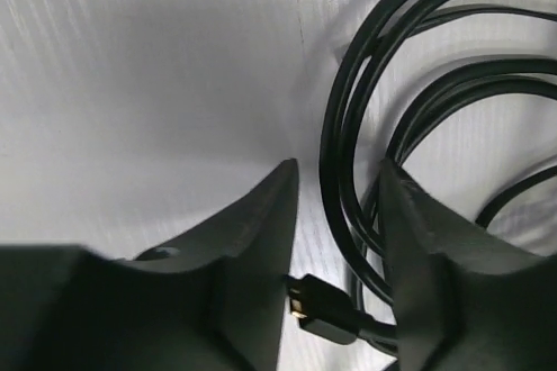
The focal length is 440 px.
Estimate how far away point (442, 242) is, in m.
0.08
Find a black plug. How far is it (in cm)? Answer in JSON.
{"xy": [323, 313], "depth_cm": 12.5}
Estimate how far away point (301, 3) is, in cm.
13.4
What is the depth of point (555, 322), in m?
0.03
